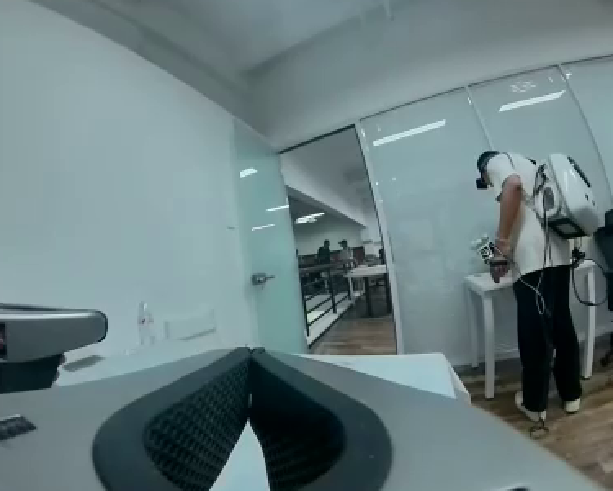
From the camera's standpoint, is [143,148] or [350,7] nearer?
[143,148]

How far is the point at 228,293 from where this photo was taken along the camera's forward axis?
150.1 cm

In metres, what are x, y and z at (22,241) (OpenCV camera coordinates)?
(-0.979, 0.015, 0.520)

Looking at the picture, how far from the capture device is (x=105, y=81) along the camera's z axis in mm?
852

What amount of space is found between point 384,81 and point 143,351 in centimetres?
273.2

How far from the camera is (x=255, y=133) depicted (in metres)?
2.15

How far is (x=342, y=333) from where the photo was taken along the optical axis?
10.520ft

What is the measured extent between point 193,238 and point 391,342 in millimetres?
2297

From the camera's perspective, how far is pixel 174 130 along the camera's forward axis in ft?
4.19

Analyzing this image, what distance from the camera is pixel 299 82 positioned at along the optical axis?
7.716 ft

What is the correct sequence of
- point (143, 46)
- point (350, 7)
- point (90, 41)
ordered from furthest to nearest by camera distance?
point (350, 7)
point (143, 46)
point (90, 41)

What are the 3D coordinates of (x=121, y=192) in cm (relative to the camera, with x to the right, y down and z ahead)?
(-85.4, -23.9, 93.4)

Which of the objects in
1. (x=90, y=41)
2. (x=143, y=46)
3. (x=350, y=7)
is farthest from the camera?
(x=350, y=7)

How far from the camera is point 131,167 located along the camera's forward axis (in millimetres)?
994

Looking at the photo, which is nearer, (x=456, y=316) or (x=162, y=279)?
(x=162, y=279)

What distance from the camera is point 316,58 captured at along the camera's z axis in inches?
89.58

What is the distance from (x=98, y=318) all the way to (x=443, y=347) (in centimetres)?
229.3

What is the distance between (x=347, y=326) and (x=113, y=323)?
3057 mm

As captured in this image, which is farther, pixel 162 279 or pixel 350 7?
pixel 350 7

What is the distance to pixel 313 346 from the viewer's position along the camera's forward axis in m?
2.88

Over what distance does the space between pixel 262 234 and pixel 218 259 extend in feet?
1.76

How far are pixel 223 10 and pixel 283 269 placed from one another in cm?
239.5

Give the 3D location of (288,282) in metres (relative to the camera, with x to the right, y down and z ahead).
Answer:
(-0.152, 0.325, 2.179)
